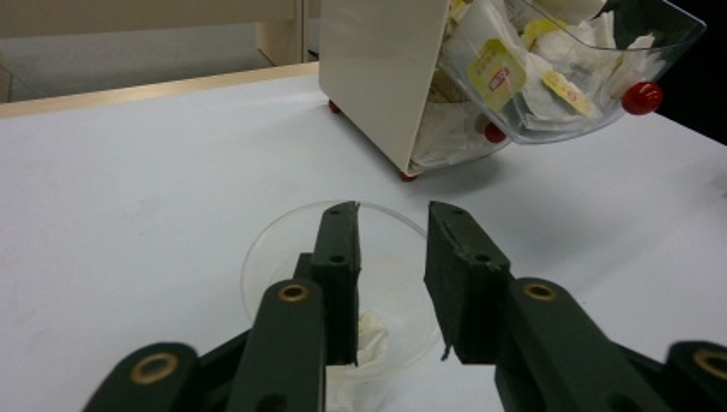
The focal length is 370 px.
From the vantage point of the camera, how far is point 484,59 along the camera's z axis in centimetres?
20.4

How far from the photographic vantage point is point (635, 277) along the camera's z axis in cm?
26.9

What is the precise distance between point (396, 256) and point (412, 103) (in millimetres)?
107

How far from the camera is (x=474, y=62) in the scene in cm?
21.0

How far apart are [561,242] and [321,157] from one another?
0.207 m

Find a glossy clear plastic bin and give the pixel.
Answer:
(636, 42)

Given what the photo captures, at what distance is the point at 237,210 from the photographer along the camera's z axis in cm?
26.9

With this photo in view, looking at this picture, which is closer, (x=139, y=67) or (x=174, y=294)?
(x=174, y=294)

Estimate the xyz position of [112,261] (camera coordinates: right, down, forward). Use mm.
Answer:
(-153, 34, 225)

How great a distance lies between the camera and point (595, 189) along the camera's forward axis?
0.341 meters

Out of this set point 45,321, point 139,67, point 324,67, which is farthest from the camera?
point 139,67

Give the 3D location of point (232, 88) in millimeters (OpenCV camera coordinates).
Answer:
(-142, -127, 401)

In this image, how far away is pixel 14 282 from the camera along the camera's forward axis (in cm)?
20.8

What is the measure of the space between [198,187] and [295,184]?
0.240ft

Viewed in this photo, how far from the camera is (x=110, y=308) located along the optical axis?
0.670 ft

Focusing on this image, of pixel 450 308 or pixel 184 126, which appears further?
pixel 184 126

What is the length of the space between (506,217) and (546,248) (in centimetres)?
3.7

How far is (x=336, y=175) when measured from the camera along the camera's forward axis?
0.312 m

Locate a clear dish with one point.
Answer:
(276, 258)
